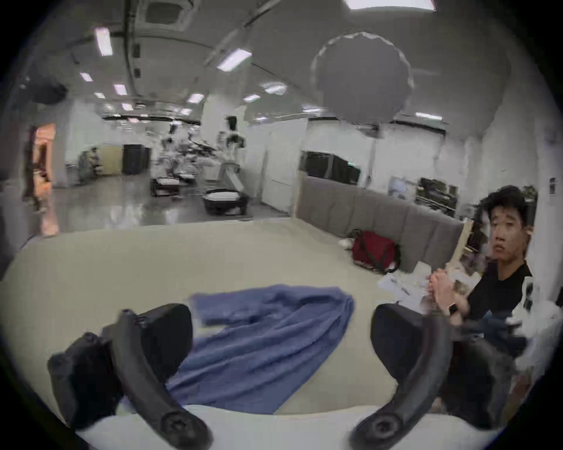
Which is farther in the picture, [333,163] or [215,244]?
[333,163]

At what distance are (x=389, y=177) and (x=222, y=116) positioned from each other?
649.8cm

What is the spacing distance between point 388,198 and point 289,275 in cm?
68.4

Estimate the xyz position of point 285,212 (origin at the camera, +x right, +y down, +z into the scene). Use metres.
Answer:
(0.070, -0.243, 3.047)

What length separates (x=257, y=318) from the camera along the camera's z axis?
1.176ft

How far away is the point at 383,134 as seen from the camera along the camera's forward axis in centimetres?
519.3

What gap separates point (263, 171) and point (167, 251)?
10.354ft

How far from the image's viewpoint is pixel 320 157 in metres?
4.172

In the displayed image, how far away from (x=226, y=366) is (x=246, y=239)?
63.4 centimetres

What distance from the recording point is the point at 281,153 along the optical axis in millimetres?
2982

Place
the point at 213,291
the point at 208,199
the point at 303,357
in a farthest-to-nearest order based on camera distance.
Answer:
1. the point at 208,199
2. the point at 213,291
3. the point at 303,357

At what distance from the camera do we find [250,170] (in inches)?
151.60

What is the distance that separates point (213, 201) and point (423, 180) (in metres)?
6.507

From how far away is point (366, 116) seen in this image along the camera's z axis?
1.017 metres

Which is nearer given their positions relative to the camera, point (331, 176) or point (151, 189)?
point (151, 189)

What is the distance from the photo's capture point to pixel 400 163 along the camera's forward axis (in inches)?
194.41

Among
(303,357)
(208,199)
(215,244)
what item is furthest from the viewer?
(208,199)

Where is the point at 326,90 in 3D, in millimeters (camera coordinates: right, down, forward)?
(376, -1137, 1074)

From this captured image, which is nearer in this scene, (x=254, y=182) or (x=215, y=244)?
(x=215, y=244)

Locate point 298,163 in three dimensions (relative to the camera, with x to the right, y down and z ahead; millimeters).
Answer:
(282, -1052, 2684)

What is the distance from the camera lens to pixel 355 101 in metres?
0.994

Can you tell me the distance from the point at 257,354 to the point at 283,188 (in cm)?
290.9

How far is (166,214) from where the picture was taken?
2.232 metres
